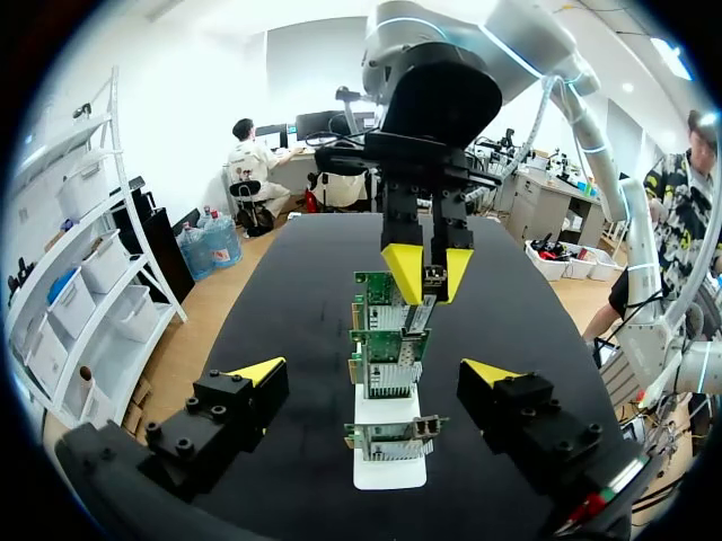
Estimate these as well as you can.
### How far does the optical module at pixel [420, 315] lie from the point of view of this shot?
Maybe 17 cm.

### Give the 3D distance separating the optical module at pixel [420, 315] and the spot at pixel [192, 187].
It comes to 257 cm.

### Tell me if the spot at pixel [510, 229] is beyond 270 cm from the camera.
no

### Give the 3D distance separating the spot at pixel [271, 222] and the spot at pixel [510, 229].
Best guess: 238 cm.

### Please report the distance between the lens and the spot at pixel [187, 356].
Depth: 106 cm.

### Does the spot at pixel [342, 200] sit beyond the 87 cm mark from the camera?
yes

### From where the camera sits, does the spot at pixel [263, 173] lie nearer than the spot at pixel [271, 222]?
yes

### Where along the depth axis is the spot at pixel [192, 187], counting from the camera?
Roughly 174 cm from the viewpoint.

